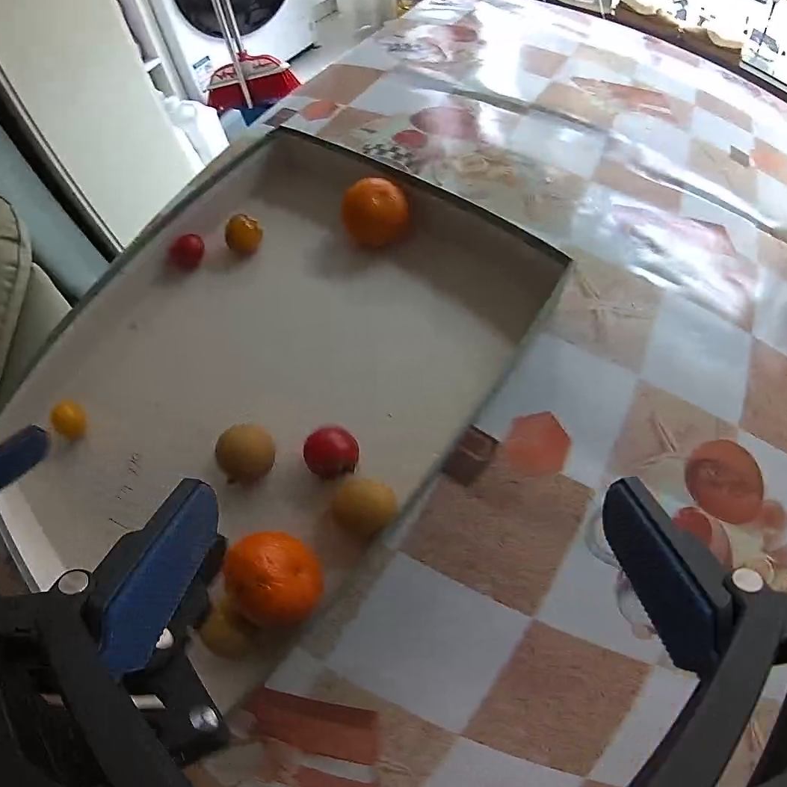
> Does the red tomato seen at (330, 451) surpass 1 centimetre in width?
yes
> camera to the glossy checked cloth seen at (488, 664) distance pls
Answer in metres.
0.157
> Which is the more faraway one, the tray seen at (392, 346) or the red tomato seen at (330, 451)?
tray
